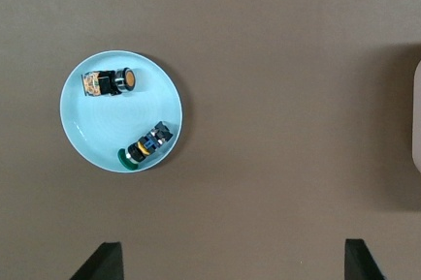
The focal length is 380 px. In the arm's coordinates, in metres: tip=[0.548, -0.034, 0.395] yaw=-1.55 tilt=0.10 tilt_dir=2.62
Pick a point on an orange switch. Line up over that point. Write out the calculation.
Orange switch: at (109, 83)
Where the gripper would land: (267, 99)
Gap right in the image ~ -0.224 m
Gap up in the image ~ 0.031 m
Image right, in the arm's axes = (cos(yaw), sin(yaw)) = (cos(-1.55), sin(-1.55)) = (0.021, -1.000)
Image up, in the arm's axes = (-sin(yaw), cos(yaw)) = (1.000, 0.021)
Move = gap right * image right + gap up * image up = -0.224 * (0.021, -1.000) + 0.031 * (1.000, 0.021) = (0.026, 0.225) m
Goal = tip + move = (0.548, -0.034) + (0.026, 0.225) = (0.574, 0.191) m
Distance to move = sqrt(0.026**2 + 0.225**2) = 0.226 m
Lined up already (within 0.02 m)? 0.226 >= 0.02, so no
